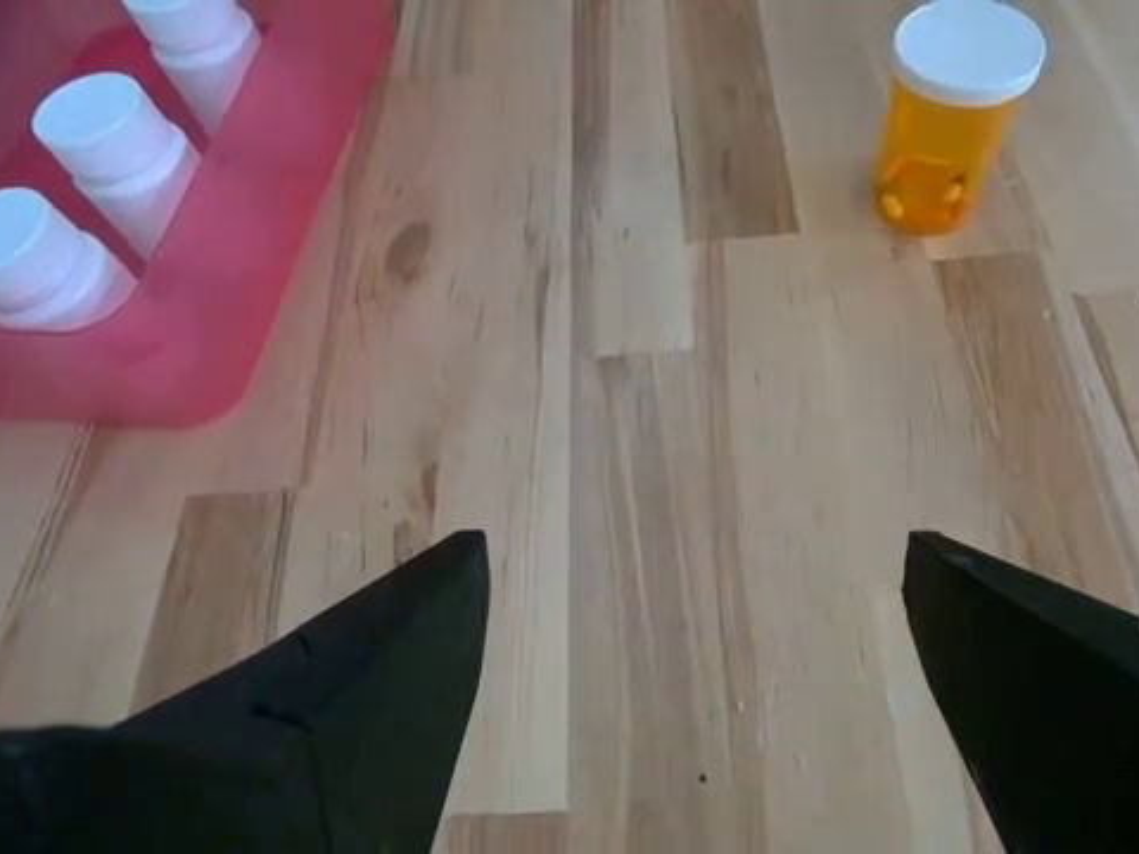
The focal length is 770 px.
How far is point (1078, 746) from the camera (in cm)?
7.2
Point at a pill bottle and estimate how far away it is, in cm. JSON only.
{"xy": [48, 283], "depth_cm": 23.4}
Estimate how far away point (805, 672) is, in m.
0.21
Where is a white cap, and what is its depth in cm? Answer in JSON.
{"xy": [971, 46], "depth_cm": 23.9}
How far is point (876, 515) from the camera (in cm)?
23.4
